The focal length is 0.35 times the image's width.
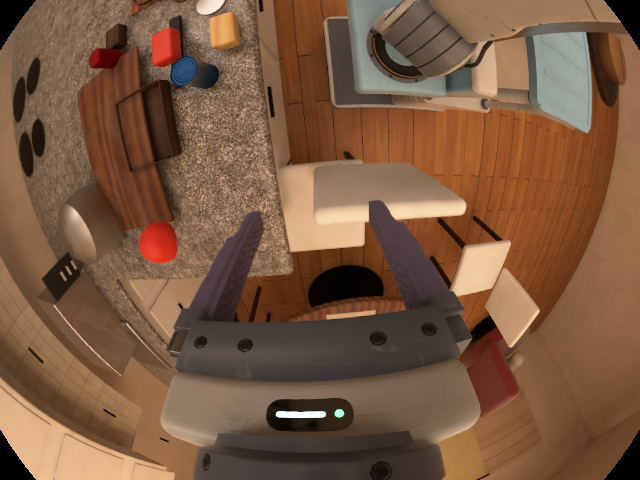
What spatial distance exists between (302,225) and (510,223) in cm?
208.8

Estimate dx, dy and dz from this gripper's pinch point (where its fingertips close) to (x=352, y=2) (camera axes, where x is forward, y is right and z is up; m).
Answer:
(0.052, 0.058, 0.377)

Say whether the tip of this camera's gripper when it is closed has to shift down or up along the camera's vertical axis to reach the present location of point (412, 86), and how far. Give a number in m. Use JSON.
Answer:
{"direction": "up", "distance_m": 0.247}

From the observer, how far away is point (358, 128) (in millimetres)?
1297

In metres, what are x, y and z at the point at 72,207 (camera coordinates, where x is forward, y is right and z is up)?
(0.380, -0.766, 0.101)

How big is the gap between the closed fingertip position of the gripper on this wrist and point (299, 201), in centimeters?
88.3

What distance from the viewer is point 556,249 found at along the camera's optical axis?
1.903 metres

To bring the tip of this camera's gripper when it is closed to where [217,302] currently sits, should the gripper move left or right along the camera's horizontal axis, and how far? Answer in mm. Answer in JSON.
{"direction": "left", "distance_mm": 40}

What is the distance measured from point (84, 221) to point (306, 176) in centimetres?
89.3

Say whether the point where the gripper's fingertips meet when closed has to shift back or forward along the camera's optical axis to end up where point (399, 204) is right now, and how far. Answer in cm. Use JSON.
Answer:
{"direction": "forward", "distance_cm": 37.2}

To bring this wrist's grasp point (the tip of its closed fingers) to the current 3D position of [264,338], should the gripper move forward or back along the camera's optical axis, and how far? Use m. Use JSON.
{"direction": "back", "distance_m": 0.109}

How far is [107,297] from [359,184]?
4.650 feet

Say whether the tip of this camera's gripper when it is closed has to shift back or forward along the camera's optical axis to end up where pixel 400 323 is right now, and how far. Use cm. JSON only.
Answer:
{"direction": "back", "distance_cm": 10.9}

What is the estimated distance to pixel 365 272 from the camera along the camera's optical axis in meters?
1.876

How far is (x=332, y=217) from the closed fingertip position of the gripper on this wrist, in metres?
0.382

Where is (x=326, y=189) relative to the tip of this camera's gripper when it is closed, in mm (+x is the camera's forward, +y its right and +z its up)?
(495, 23, 133)

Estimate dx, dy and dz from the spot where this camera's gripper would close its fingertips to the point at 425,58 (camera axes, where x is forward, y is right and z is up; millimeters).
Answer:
(19, 131, 200)

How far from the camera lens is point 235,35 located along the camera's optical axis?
32.6 cm

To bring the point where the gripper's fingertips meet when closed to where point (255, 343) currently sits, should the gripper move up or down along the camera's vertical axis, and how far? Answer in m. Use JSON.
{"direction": "down", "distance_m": 0.048}

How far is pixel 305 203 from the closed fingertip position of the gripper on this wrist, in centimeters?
88.5
